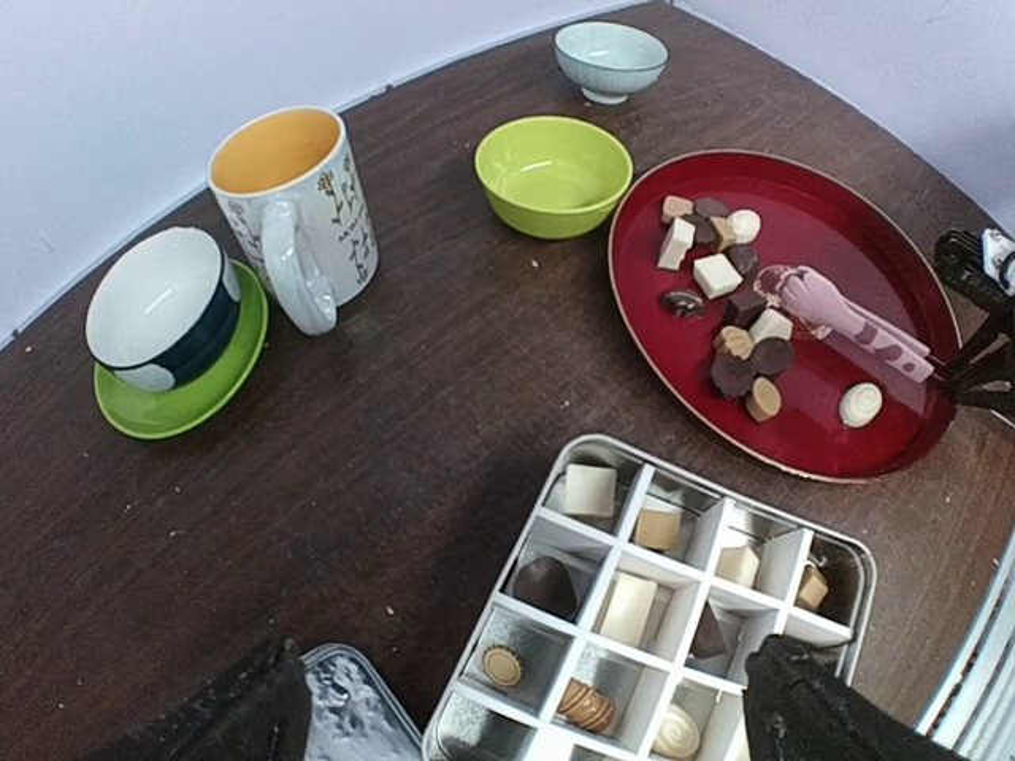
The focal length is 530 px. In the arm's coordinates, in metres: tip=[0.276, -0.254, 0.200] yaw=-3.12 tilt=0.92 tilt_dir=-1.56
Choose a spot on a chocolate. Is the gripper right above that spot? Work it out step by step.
Chocolate: pixel (773, 355)
Spot straight below the gripper: (522, 666)
Gap right in the image ≈ 0.164 m
Gap up in the image ≈ 0.182 m
Image right, in the arm's axes = (cos(yaw), sin(yaw)) = (cos(-3.12), sin(-3.12)) = (-1.000, -0.022)
Image up, in the arm's axes = (-sin(yaw), cos(yaw)) = (0.022, -1.000)
Move = gap right × image right + gap up × image up = 0.164 × (-1.000, -0.022) + 0.182 × (0.022, -1.000) = (-0.160, -0.186) m
Target = tip + move = (0.276, -0.254) + (-0.160, -0.186) = (0.116, -0.440) m
Length of the move = √((-0.160)² + (-0.186)²) = 0.245 m
Lined up (within 0.02 m)? 0.245 ≥ 0.02, so no
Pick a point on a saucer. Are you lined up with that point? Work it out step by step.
Saucer: pixel (138, 413)
Spot straight below the gripper: (522, 666)
Gap right in the image ≈ -0.268 m
Gap up in the image ≈ 0.138 m
Image right, in the arm's axes = (cos(yaw), sin(yaw)) = (cos(-3.12), sin(-3.12)) = (-1.000, -0.022)
Image up, in the arm's axes = (-sin(yaw), cos(yaw)) = (0.022, -1.000)
Move = gap right × image right + gap up × image up = -0.268 × (-1.000, -0.022) + 0.138 × (0.022, -1.000) = (0.271, -0.132) m
Target = tip + move = (0.276, -0.254) + (0.271, -0.132) = (0.547, -0.386) m
Length of the move = √(0.271² + (-0.132)²) = 0.301 m
Lined up (within 0.02 m)? 0.301 ≥ 0.02, so no
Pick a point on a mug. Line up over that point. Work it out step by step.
Mug: pixel (294, 146)
Spot straight below the gripper: (522, 666)
Gap right in the image ≈ -0.149 m
Gap up in the image ≈ 0.286 m
Image right, in the arm's axes = (cos(yaw), sin(yaw)) = (cos(-3.12), sin(-3.12)) = (-1.000, -0.022)
Image up, in the arm's axes = (-sin(yaw), cos(yaw)) = (0.022, -1.000)
Move = gap right × image right + gap up × image up = -0.149 × (-1.000, -0.022) + 0.286 × (0.022, -1.000) = (0.155, -0.283) m
Target = tip + move = (0.276, -0.254) + (0.155, -0.283) = (0.431, -0.537) m
Length of the move = √(0.155² + (-0.283)²) = 0.323 m
Lined up before the move (within 0.02 m)? 0.323 ≥ 0.02, so no
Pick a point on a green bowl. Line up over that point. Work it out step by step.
Green bowl: pixel (555, 173)
Spot straight below the gripper: (522, 666)
Gap right in the image ≈ 0.026 m
Gap up in the image ≈ 0.354 m
Image right, in the arm's axes = (cos(yaw), sin(yaw)) = (cos(-3.12), sin(-3.12)) = (-1.000, -0.022)
Image up, in the arm's axes = (-sin(yaw), cos(yaw)) = (0.022, -1.000)
Move = gap right × image right + gap up × image up = 0.026 × (-1.000, -0.022) + 0.354 × (0.022, -1.000) = (-0.018, -0.355) m
Target = tip + move = (0.276, -0.254) + (-0.018, -0.355) = (0.258, -0.609) m
Length of the move = √((-0.018)² + (-0.355)²) = 0.355 m
Lined up before the move (within 0.02 m)? 0.355 ≥ 0.02, so no
